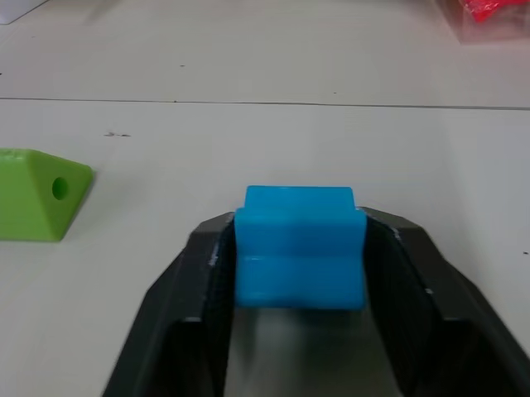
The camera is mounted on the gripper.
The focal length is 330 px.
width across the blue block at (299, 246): 3 cm.
